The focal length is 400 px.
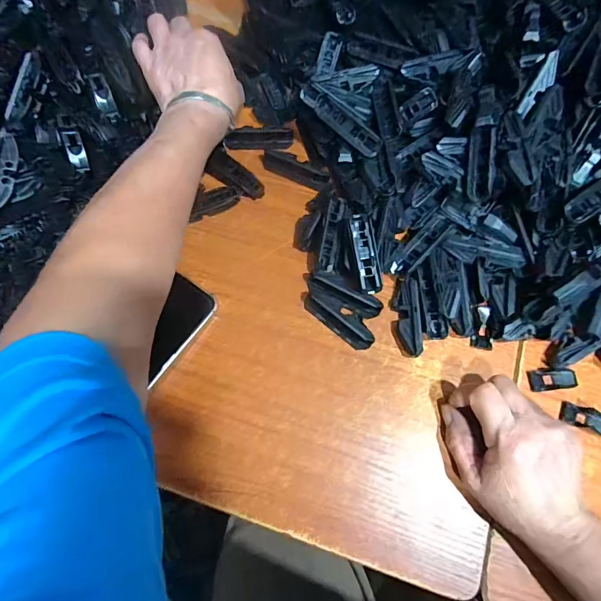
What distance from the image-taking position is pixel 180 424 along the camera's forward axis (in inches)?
13.48

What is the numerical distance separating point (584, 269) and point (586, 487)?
18.5 cm

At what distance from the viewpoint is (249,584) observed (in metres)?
0.430

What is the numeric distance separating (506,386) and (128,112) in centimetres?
42.8

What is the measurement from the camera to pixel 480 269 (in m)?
0.379

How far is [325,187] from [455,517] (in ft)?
1.067

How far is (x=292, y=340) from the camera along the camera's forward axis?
37.2 centimetres

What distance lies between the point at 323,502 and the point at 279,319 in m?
0.159

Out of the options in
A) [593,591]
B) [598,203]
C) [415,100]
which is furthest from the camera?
[415,100]

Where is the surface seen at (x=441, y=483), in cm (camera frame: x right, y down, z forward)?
(11.7, 15.2, 33.5)

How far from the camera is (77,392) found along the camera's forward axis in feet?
0.603

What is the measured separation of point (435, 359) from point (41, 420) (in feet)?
1.004

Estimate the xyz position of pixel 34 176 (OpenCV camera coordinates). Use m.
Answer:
(-0.263, -0.122, 0.400)

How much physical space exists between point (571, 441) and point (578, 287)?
128 mm

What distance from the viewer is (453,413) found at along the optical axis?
0.339 metres

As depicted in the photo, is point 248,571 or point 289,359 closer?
point 289,359

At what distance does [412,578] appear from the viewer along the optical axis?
311 mm

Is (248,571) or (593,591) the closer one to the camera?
(593,591)

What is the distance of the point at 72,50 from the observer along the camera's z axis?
365mm

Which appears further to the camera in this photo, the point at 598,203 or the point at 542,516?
the point at 598,203

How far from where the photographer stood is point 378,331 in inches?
14.91

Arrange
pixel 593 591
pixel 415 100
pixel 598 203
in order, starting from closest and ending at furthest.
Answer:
pixel 593 591 < pixel 598 203 < pixel 415 100

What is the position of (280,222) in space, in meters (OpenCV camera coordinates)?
(-0.020, -0.079, 0.413)
